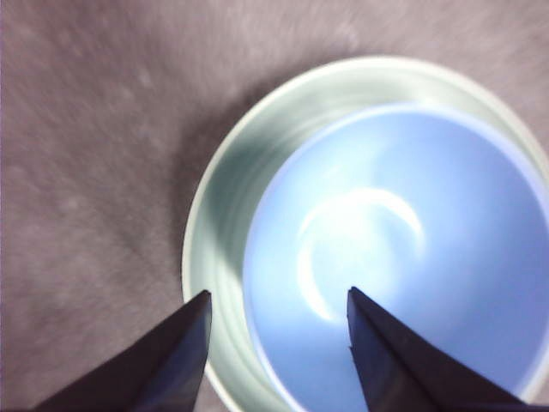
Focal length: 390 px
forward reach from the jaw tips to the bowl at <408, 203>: 0.09 m
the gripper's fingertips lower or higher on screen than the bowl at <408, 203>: lower
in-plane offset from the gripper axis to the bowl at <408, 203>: 0.07 m to the right / 0.00 m up
